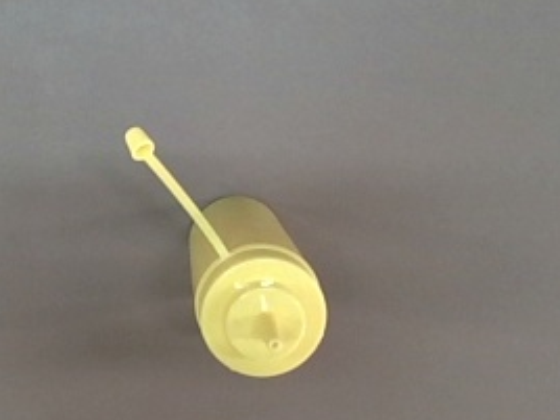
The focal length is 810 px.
How far apart are the point at (65, 383) and the point at (460, 19) in real space, point to point? Report lengths in centimetres.
35.8 centimeters
What depth would a depth sensor at the camera report for the point at (65, 383)? Report lengths in centimetres.
55.2 centimeters
Measure the point at (387, 251) to the point at (435, 178), straight line. Report lengths in centimetres.
5.8 centimeters
Give me the depth of the point at (312, 251). Report lengths in centimetres.
55.8 centimeters
